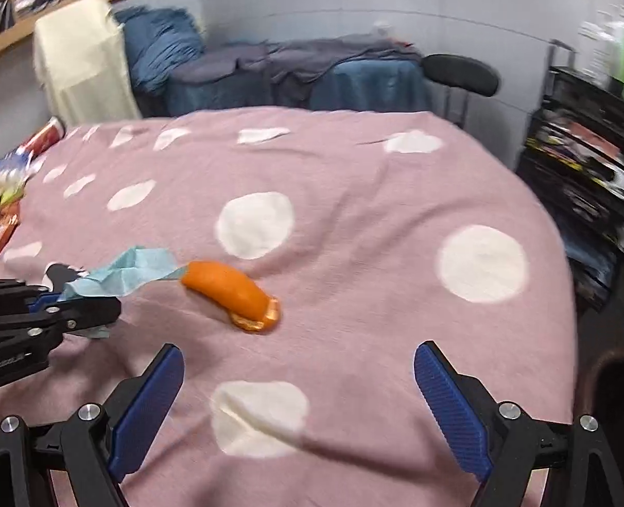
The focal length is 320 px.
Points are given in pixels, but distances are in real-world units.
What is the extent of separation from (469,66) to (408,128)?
0.892 m

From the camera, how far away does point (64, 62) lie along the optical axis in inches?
37.36

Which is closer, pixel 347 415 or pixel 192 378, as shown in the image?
pixel 347 415

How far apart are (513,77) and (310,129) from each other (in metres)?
1.010

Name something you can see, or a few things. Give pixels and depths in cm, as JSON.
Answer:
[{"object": "orange peel", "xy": [231, 293], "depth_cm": 22.6}]

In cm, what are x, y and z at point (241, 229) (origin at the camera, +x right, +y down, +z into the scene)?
(-6.2, -2.1, 27.4)

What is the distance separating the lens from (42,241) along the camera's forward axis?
315 millimetres

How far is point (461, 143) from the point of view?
0.316 m

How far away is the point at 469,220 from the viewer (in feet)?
0.736

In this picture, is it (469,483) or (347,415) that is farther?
(347,415)

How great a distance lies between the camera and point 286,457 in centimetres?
13.2

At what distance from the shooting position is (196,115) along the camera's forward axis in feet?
1.729

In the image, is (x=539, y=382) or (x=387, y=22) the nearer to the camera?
(x=539, y=382)

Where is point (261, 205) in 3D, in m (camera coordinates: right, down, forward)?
(-0.046, -0.044, 0.286)

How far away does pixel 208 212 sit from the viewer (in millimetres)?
288

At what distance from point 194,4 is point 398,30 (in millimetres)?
2180

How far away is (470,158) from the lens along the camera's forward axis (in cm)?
29.2

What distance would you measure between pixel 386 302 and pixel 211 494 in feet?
0.525
